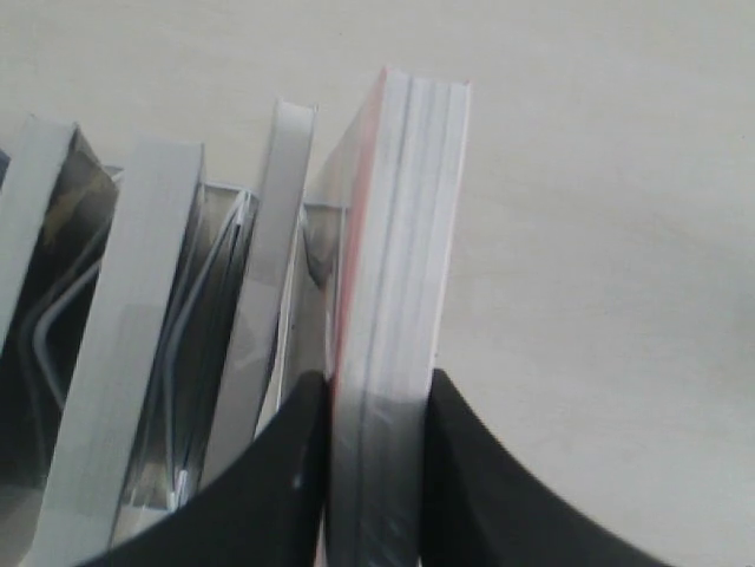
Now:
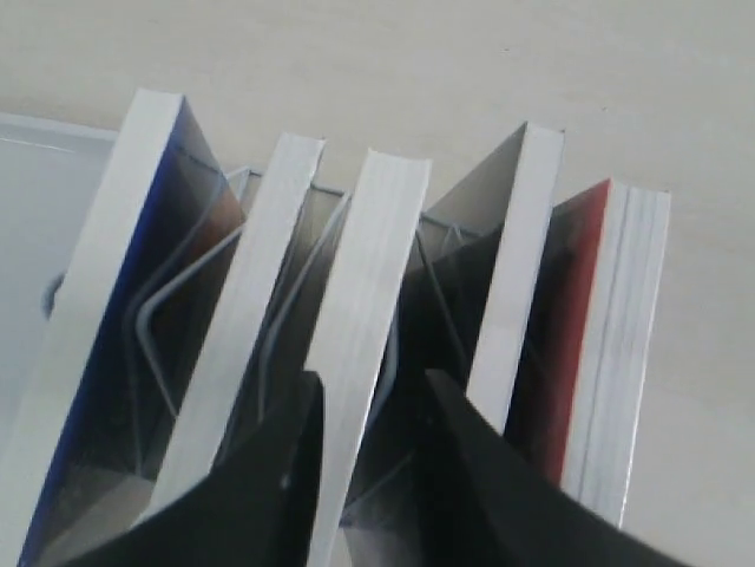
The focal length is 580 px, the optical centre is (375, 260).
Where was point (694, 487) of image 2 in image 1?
[530, 437]
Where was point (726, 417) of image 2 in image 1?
[556, 371]
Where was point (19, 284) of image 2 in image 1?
out of view
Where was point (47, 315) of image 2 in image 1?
out of view
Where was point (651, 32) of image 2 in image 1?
[475, 19]
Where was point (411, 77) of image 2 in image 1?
[247, 66]
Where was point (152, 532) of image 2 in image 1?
on the gripper
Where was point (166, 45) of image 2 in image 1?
out of view
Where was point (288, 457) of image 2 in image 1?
on the gripper
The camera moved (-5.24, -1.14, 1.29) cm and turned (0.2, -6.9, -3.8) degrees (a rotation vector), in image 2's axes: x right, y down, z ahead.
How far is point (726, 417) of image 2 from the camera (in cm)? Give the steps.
Match in image 1: (556, 371)
Lens distortion: small
Corrected for the turn = (556, 371) rotated by (-0.2, 6.9, 3.8) degrees = (628, 393)
Disparity in x = 628 - 726 = -98 px
Pixels from centre = 628 - 375 = 253 px
Depth = (focal length * move right - pixels from centre * move ahead) / disparity = (580 * (-5.24) - 253 * 1.29) / (-98) = (-3039.2 - 326.37) / (-98) = -3365.57 / (-98) = 34.3 cm
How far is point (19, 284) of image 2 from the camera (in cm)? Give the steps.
Match in image 1: out of view, so can't triangulate
Depth by eye ~ 34.0 cm
